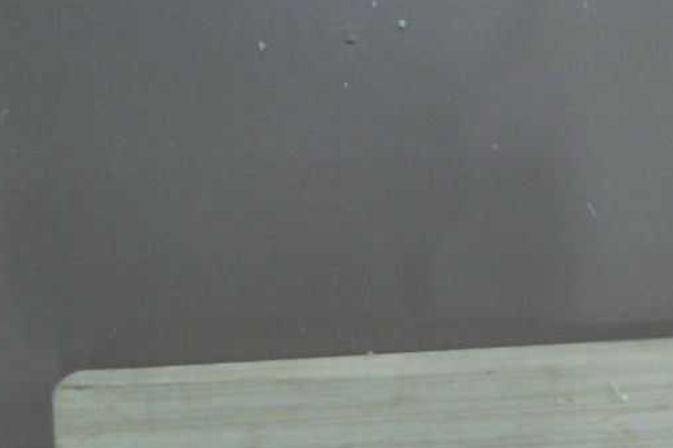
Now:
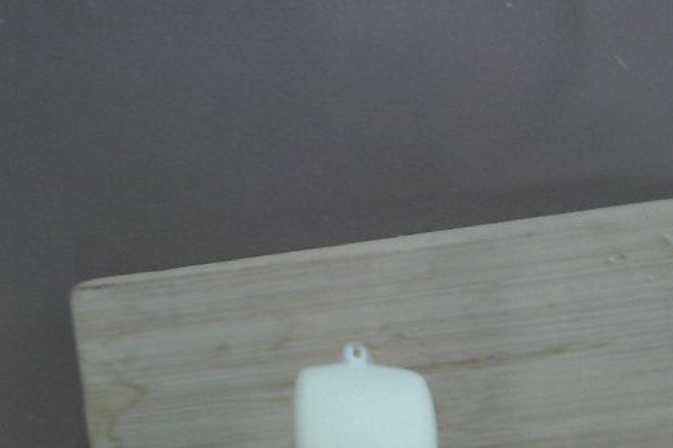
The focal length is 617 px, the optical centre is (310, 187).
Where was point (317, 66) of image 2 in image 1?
[308, 183]
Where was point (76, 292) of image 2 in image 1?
[59, 390]
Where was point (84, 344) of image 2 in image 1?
[63, 438]
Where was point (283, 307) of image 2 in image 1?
[255, 419]
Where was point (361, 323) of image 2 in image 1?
[326, 441]
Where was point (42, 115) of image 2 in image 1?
[39, 203]
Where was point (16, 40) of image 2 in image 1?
[20, 127]
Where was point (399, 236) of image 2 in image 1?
[369, 355]
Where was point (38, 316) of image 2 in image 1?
[18, 396]
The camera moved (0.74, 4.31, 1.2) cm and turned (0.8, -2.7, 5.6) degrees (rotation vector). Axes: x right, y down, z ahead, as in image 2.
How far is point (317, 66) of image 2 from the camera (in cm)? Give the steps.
Same point in image 1: (308, 183)
Lens distortion: small
With the camera's turn undone = (308, 183) rotated by (-0.8, 2.7, -5.6) degrees = (337, 190)
Shift in y = 190 − 66 = 124 px
Pixels from centre = 190 − 187 = 3 px
Depth = (focal length × move down − pixels from centre × move ahead) / shift = (617 × 4.31 − 3 × 1.2) / 124 = (2659.27 − 3.6) / 124 = 2655.67 / 124 = 21.4 cm
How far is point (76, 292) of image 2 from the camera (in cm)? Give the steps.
Same point in image 1: (59, 390)
Lens distortion: small
With the camera's turn undone = (59, 390) rotated by (-0.8, 2.7, -5.6) degrees = (112, 418)
Shift in y = 418 − 292 = 126 px
Pixels from centre = 418 − 187 = 231 px
Depth = (focal length × move down − pixels from centre × move ahead) / shift = (617 × 4.31 − 231 × 1.2) / 126 = (2659.27 − 277.2) / 126 = 2382.07 / 126 = 18.9 cm
